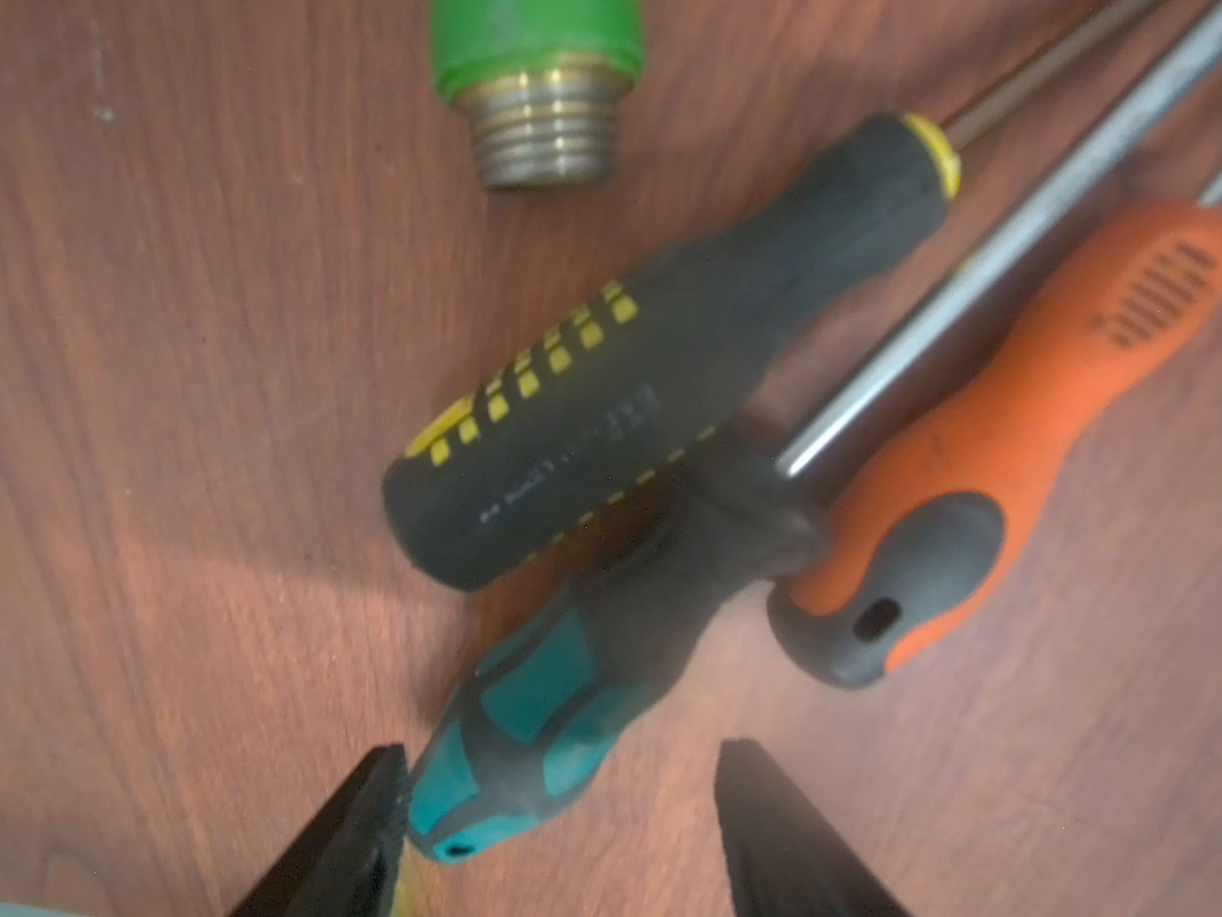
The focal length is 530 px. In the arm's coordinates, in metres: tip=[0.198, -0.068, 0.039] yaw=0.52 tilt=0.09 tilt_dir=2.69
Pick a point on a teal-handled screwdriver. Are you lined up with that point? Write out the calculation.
Teal-handled screwdriver: at (543, 701)
Going straight down, the gripper lands at: (570, 750)
Error right in the image: about -0.006 m
Error up in the image: about 0.008 m
Image right, in the arm's axes = (cos(yaw), sin(yaw)) = (cos(0.52), sin(0.52)) = (0.868, 0.497)
Image up, in the arm's axes = (-sin(yaw), cos(yaw)) = (-0.497, 0.868)
Move = error right * image right + error up * image up = -0.006 * (0.868, 0.497) + 0.008 * (-0.497, 0.868) = (-0.009, 0.004) m
Goal = tip + move = (0.198, -0.068) + (-0.009, 0.004) = (0.189, -0.064) m
Distance to move = sqrt((-0.009)^2 + 0.004^2) = 0.010 m
Lined up (within 0.02 m)? 0.010 < 0.02, so yes
